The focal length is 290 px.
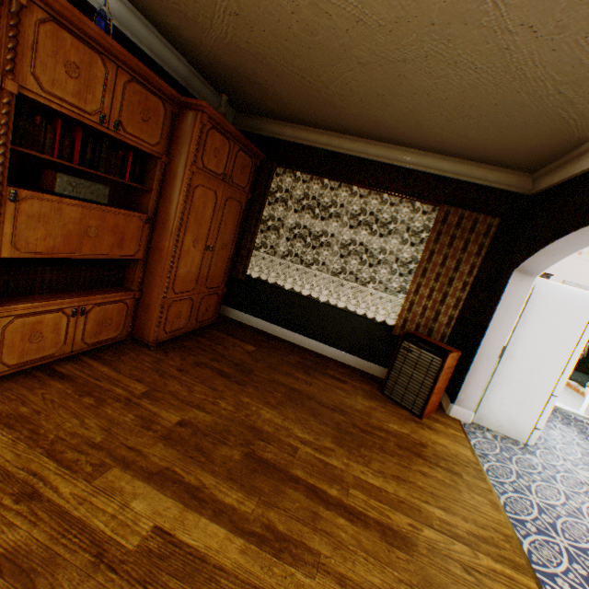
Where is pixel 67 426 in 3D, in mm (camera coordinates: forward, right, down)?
(2000, -1541, 897)

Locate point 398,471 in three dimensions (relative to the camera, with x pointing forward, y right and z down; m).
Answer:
(2.55, 0.91, 1.54)

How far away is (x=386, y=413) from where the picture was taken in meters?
3.48

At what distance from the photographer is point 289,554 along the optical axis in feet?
5.33

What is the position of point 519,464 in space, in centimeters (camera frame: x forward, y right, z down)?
(326, 249, 188)

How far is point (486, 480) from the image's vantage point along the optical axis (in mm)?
2791

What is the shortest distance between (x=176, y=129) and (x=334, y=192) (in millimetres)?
2404

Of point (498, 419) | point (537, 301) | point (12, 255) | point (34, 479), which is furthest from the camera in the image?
point (498, 419)

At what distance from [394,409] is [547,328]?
6.95 ft

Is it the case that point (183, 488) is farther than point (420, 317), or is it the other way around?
point (420, 317)

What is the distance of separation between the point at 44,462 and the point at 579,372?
737 inches

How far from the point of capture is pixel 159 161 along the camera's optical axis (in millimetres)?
2904

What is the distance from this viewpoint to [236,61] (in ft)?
10.2

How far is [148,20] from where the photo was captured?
2.84 metres

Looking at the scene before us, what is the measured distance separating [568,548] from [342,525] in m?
1.91

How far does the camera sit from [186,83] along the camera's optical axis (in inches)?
143

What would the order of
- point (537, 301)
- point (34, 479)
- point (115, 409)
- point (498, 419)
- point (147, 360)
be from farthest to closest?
point (498, 419), point (537, 301), point (147, 360), point (115, 409), point (34, 479)

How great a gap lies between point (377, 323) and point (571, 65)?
3.23 m

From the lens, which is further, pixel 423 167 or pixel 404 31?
pixel 423 167

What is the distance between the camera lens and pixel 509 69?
209cm

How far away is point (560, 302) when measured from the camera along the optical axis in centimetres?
354

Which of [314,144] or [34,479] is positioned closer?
[34,479]

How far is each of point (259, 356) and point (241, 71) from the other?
11.1ft
